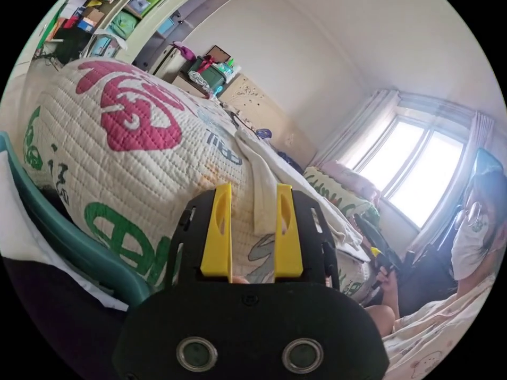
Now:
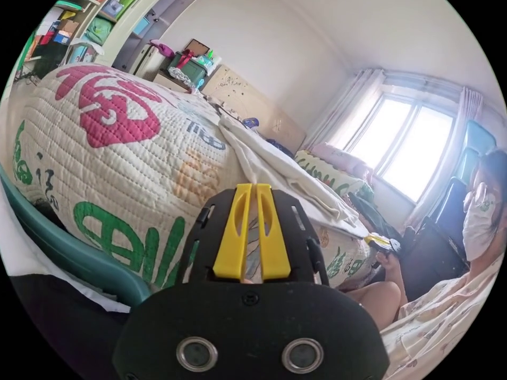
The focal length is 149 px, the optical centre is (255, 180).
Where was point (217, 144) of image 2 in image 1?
[234, 159]
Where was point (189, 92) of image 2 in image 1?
[207, 97]
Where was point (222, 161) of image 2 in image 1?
[239, 177]
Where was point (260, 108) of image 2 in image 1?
[274, 120]
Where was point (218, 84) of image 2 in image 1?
[235, 92]
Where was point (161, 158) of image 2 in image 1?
[181, 169]
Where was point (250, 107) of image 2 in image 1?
[264, 117]
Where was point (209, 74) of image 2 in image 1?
[228, 81]
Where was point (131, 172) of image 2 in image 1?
[150, 181]
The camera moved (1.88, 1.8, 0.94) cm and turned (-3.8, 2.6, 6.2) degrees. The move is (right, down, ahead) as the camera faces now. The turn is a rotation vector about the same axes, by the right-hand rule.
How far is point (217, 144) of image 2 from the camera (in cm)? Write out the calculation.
Match in image 1: (234, 159)
Lens distortion: small
With the camera's turn undone = (234, 159) rotated by (3.8, -2.6, -6.2) degrees = (224, 151)
Disparity in x = 224 - 217 = 7 px, too small to triangulate
Depth: about 36.8 cm
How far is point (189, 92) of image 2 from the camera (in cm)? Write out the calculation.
Match in image 1: (207, 97)
Lens distortion: too large to triangulate
Depth: about 192.6 cm
